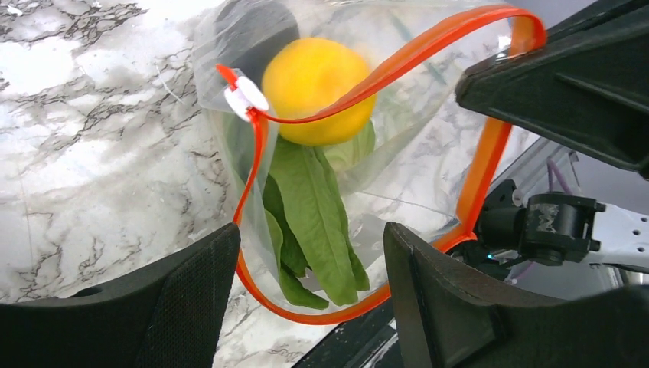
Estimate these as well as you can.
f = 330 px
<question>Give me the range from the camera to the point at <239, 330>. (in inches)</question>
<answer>12.9 in</answer>
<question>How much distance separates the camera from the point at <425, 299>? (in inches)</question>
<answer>3.6 in</answer>
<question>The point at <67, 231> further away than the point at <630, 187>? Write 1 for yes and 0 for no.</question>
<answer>0</answer>
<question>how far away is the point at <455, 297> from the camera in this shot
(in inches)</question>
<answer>2.8 in</answer>
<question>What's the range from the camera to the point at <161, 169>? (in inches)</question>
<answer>11.8 in</answer>
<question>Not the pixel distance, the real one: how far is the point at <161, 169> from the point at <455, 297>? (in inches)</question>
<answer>11.6 in</answer>
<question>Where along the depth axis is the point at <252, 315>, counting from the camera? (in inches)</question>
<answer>13.2 in</answer>
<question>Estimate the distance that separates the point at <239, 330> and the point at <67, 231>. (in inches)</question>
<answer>6.8 in</answer>
